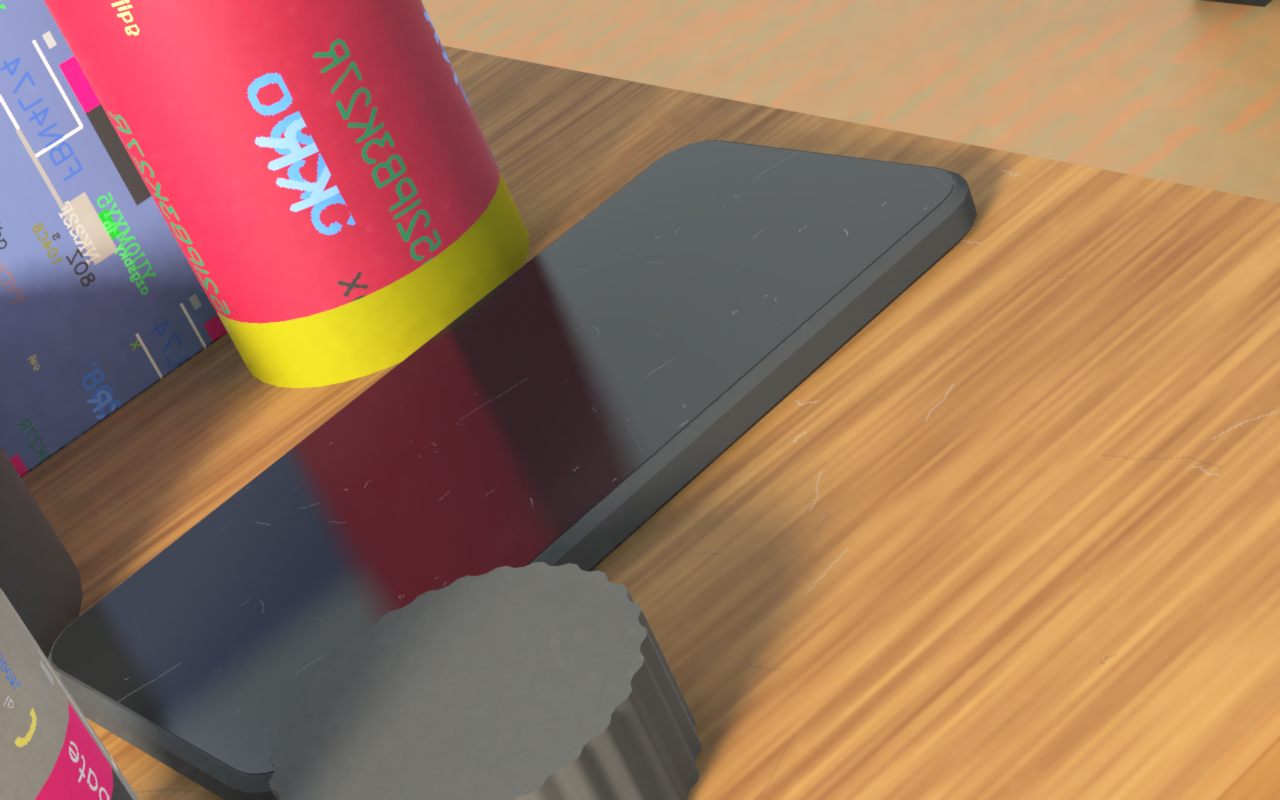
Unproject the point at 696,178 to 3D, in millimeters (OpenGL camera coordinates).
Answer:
(10, 41, -421)

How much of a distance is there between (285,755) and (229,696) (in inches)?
1.63

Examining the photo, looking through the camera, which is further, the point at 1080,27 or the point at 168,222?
the point at 1080,27

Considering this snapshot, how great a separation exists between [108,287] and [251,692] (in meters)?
0.136

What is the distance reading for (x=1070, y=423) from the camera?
328 mm

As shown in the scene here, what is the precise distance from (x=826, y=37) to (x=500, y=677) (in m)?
1.883

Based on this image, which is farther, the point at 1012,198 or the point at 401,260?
the point at 401,260

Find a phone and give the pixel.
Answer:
[511,436]

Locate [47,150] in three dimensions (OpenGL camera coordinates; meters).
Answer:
(-0.111, 0.047, -0.431)

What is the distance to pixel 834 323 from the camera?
0.364 metres

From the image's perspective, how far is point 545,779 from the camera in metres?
0.272

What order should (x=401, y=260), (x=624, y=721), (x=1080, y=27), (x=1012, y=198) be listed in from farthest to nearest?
(x=1080, y=27)
(x=401, y=260)
(x=1012, y=198)
(x=624, y=721)

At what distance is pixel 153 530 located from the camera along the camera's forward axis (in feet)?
1.328

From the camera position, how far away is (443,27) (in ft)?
8.353

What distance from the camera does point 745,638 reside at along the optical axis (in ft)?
1.032

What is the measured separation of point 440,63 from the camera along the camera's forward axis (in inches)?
16.57

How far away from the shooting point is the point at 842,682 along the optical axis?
0.981ft

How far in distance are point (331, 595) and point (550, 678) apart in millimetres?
69
